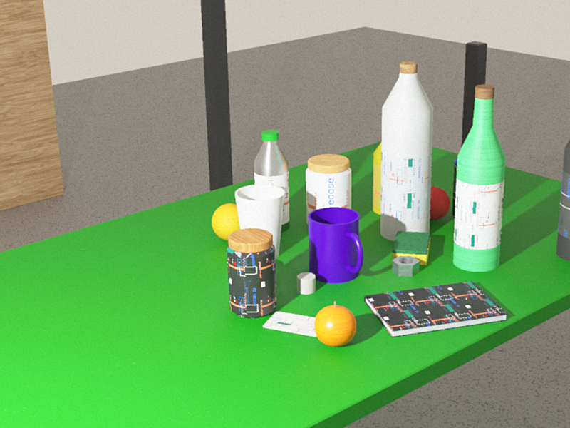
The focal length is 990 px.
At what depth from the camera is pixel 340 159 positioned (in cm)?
180.2

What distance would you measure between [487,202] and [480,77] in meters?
2.20

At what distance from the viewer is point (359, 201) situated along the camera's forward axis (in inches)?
77.12

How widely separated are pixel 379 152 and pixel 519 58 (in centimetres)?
503.1

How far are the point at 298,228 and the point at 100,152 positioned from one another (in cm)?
313.1

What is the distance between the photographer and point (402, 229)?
1.75m

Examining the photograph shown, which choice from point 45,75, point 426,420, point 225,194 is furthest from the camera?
point 45,75

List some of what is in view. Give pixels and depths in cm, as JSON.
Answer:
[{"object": "bottle", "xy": [406, 156], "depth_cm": 170.1}, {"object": "ball", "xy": [226, 220], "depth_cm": 174.2}]

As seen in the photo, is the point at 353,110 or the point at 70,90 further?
the point at 70,90

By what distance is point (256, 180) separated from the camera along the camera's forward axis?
5.876ft

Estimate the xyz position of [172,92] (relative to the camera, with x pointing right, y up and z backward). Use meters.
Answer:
(-0.675, 0.726, -5.924)

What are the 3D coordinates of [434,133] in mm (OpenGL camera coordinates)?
(754, 403, -4983)

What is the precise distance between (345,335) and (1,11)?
2.89 metres

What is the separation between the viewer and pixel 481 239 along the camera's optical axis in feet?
5.28

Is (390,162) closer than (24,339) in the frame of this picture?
No

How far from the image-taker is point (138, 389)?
130.2 cm

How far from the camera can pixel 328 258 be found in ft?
5.20

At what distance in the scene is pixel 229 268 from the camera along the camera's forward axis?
1.48 m
